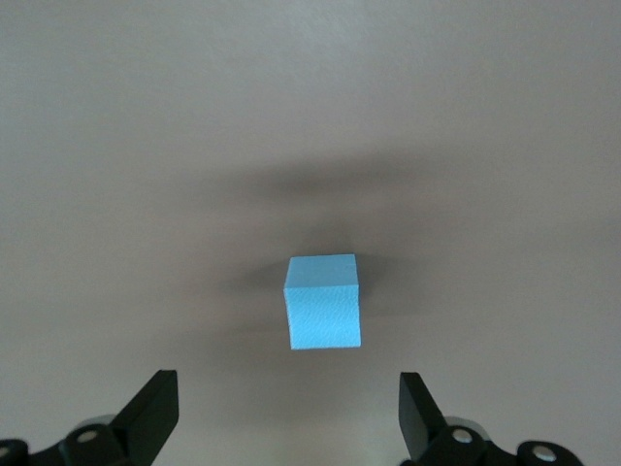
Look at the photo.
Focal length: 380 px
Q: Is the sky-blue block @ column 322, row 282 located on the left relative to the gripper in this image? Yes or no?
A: no
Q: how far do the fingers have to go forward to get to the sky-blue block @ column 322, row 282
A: 13 cm
